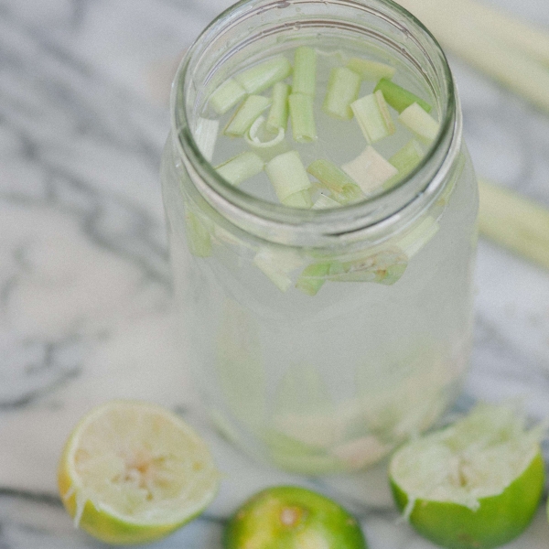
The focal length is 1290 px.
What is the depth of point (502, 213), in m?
0.463
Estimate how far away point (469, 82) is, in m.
0.494
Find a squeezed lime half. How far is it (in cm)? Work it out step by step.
Position in the image: (471, 479)
Endpoints: (403, 513), (539, 446)
Apparent size = √((539 − 403)² + (513 − 446)²) = 152 px
True size ≈ 5.0 cm
Distance from the camera = focal length × true size / apparent size = 1290 × 5.0 / 152 = 42.4 cm
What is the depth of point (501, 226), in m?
0.466
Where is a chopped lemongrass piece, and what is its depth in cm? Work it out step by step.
Position in the image: (400, 96)
Endpoints: (377, 85), (430, 111)
Apparent size = √((430 − 377)² + (111 − 85)²) = 59 px
True size ≈ 1.7 cm
Distance from the camera = focal length × true size / apparent size = 1290 × 1.7 / 59 = 37.2 cm
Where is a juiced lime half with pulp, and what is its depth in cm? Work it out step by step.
Position in the image: (134, 472)
Endpoints: (58, 474), (219, 476)
Apparent size = √((219 − 58)² + (476 − 474)²) = 161 px
True size ≈ 5.4 cm
Distance from the camera = focal length × true size / apparent size = 1290 × 5.4 / 161 = 43.3 cm
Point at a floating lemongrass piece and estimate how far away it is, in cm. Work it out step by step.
Position in the image: (264, 74)
Endpoints: (241, 85), (290, 63)
Apparent size = √((290 − 241)² + (85 − 63)²) = 54 px
True size ≈ 1.6 cm
Distance from the camera = focal length × true size / apparent size = 1290 × 1.6 / 54 = 38.2 cm
